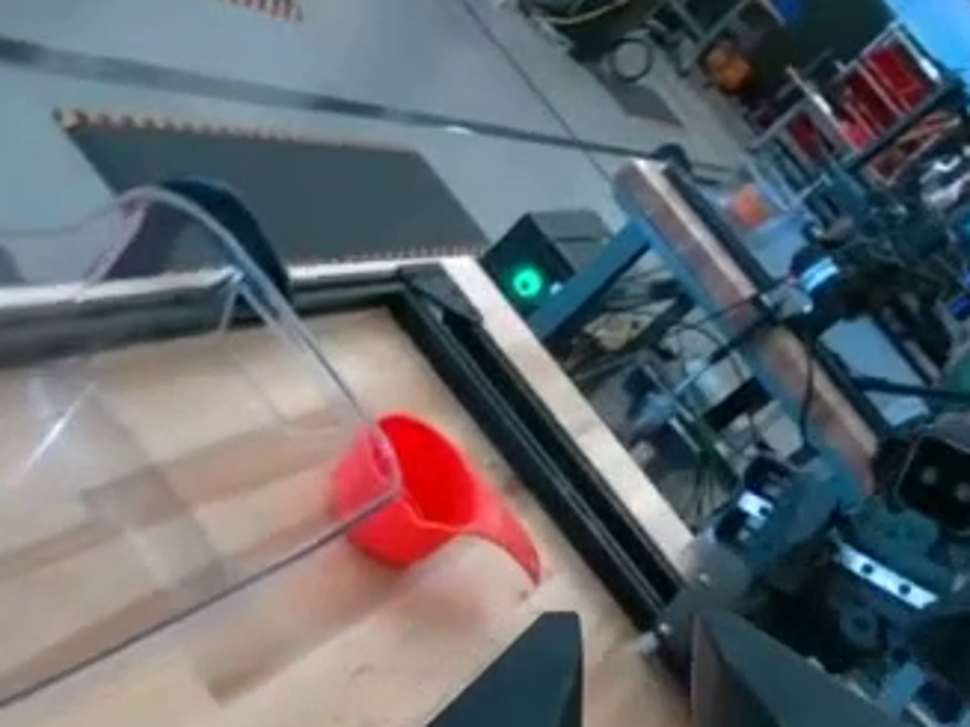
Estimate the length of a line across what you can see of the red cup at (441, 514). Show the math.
True size ≈ 7.3 cm
Edge pixels: (388, 561), (482, 479)
Size in the image = sqrt((482 - 388)^2 + (561 - 479)^2) = 125 px
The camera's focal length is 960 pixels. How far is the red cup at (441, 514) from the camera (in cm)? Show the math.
Depth = focal length * true size / size in the image = 960 * 7.3 / 125 = 56.1 cm
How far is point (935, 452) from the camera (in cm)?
49.1
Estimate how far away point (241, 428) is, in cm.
52.4
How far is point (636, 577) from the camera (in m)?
0.706
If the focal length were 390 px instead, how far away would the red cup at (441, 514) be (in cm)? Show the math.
Depth = focal length * true size / size in the image = 390 * 7.3 / 125 = 22.8 cm
